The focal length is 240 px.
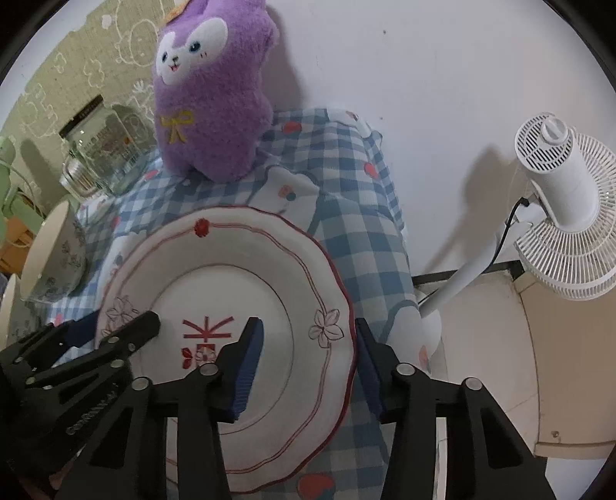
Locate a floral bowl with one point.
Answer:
[50, 262]

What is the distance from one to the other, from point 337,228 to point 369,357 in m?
0.091

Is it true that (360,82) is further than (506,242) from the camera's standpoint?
No

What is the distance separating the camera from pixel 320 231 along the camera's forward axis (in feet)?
0.516

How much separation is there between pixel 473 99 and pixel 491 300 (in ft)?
2.912

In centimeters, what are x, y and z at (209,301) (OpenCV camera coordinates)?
(-6.4, 2.5, 14.7)

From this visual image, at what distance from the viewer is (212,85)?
5.37 inches

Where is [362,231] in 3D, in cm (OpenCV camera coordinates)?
(3.7, -2.2, 15.2)

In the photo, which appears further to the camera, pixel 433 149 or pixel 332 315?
pixel 433 149

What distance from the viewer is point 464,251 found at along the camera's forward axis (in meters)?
0.646

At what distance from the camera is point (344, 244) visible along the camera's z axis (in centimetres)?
15.0

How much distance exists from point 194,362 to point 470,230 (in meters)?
0.685

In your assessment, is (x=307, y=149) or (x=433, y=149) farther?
(x=433, y=149)

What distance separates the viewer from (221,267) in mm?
154

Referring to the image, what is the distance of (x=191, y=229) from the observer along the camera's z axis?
0.150 metres

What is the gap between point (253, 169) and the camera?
20.9 centimetres

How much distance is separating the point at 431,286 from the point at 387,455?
0.899 metres

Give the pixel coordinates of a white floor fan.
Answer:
(558, 192)

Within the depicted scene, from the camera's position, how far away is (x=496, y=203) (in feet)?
1.418
